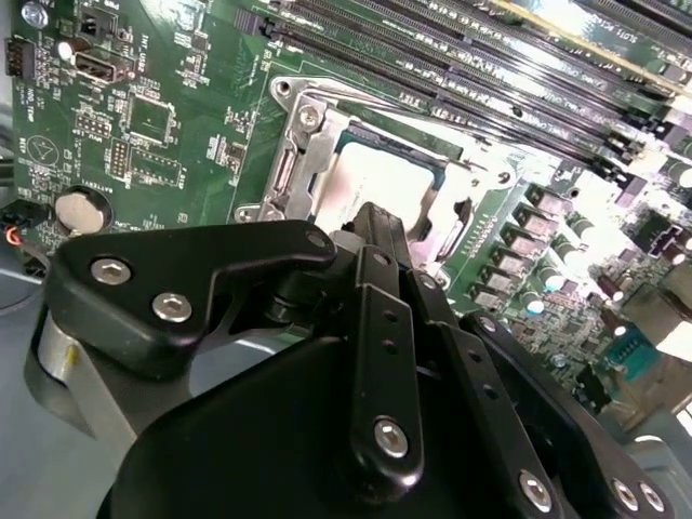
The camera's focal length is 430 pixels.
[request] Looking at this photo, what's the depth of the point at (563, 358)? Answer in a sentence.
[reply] Seen from the camera, the point at (563, 358) lies at a depth of 225 mm.
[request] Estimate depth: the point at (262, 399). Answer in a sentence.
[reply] Measured from the camera, the point at (262, 399) is 70 mm away.
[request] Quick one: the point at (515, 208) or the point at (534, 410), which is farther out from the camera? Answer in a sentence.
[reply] Of the point at (534, 410) and the point at (515, 208), the more remote from the camera is the point at (515, 208).
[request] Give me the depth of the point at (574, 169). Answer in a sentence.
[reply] The depth of the point at (574, 169) is 174 mm.
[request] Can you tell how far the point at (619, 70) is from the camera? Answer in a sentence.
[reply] The scene depth at the point at (619, 70) is 152 mm.
